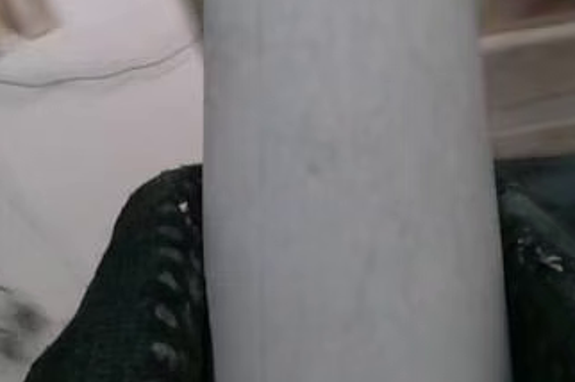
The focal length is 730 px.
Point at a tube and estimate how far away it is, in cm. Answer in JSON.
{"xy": [345, 190], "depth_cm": 6.8}
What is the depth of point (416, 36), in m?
0.071
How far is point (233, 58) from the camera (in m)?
0.075
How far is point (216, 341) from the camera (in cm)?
7.2
